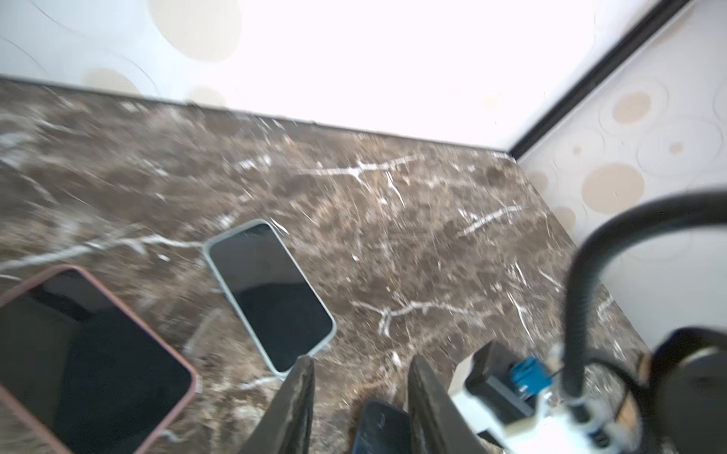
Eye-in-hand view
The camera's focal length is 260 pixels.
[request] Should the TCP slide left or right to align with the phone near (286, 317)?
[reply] Left
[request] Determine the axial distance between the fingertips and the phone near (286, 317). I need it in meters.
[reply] 0.133 m
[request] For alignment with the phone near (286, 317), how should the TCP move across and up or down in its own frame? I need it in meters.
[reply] Left by 0.073 m / down by 0.106 m
